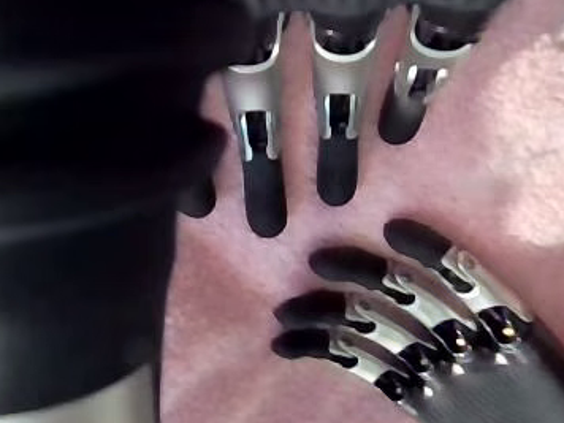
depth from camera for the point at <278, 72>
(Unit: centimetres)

Its depth is about 13.1cm.

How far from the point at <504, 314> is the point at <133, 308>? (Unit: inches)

It's about 7.3in.

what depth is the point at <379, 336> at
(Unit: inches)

Close to 8.5in.

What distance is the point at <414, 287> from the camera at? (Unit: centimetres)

20.6cm, roughly.

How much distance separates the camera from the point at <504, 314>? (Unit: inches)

Roughly 8.0in.

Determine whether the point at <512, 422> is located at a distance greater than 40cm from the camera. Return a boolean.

false

